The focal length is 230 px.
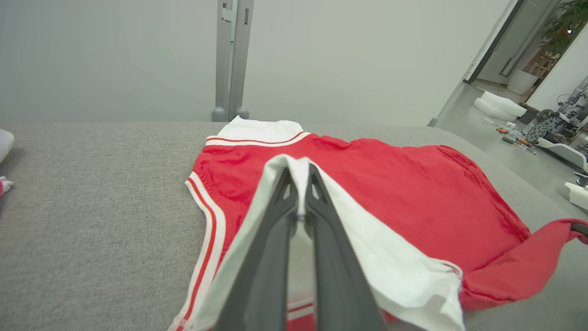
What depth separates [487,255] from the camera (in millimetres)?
249

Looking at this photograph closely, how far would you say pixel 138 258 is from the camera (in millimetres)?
169

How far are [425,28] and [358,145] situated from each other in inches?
26.10

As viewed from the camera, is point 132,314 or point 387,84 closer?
point 132,314

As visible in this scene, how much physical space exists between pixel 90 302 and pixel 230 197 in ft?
0.41

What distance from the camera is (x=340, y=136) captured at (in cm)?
41.4

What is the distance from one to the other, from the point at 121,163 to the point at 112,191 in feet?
0.14

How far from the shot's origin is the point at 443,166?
365 millimetres

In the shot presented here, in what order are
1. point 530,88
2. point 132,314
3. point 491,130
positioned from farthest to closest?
point 530,88 > point 491,130 > point 132,314

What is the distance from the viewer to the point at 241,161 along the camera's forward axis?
274 mm

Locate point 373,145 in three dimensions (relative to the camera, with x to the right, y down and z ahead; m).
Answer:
(0.131, -0.021, 0.370)

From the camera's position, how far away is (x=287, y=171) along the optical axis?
0.10 metres

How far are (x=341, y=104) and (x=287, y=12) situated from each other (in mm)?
358

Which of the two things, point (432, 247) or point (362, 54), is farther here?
point (362, 54)

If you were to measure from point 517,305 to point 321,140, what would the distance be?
0.957ft

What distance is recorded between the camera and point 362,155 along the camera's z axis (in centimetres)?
35.2

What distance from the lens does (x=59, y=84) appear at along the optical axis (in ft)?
1.54

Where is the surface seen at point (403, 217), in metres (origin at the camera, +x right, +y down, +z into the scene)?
(0.130, 0.070, 0.265)

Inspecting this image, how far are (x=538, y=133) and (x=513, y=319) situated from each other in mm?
2869

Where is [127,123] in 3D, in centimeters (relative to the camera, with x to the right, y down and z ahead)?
(-23.7, -4.9, 31.2)

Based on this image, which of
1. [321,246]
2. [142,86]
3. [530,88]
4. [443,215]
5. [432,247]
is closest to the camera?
[321,246]

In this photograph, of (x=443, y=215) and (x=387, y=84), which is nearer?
(x=443, y=215)

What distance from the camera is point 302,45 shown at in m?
0.62
